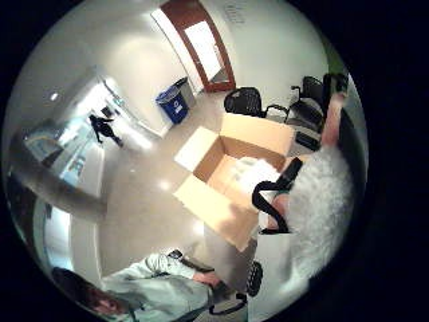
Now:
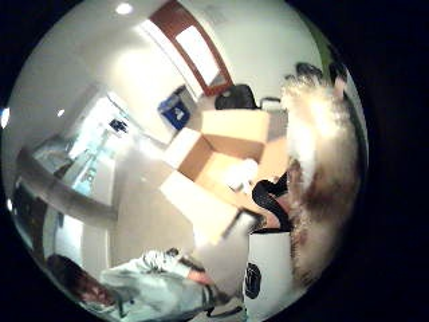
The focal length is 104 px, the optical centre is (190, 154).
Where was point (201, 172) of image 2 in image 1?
[213, 175]
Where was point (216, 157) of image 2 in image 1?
[228, 160]
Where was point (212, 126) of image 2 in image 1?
[232, 130]
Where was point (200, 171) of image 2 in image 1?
[212, 173]
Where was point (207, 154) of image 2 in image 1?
[219, 157]
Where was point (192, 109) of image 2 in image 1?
[191, 103]
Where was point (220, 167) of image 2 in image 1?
[233, 171]
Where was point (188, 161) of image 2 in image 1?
[203, 163]
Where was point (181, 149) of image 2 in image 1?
[197, 150]
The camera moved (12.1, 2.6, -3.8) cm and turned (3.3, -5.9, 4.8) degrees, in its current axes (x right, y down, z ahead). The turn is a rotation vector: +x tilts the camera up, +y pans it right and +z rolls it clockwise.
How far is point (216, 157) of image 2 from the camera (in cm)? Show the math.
Match in image 1: (228, 160)
Lens distortion: small
Without the rotation = (228, 160) rotated by (-3.3, 5.9, -4.8) degrees = (241, 163)
Shift in x = 241 − 216 = 25 px
Pixels from centre = 241 − 190 = 51 px
Depth = (focal length × move right − pixels from centre × move ahead) ÷ shift = (104 × 12.1 − 51 × (-3.8)) ÷ 25 = (1258.4 − (-193.8)) ÷ 25 = 1452.2 ÷ 25 = 58.1 cm
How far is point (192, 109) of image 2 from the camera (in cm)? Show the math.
Match in image 1: (191, 103)
Lens distortion: small
Without the rotation = (191, 103) rotated by (-3.3, 5.9, -4.8) degrees = (198, 110)
Shift in x = 198 − 192 = 6 px, too small to triangulate
Depth by eye ≈ 266.1 cm
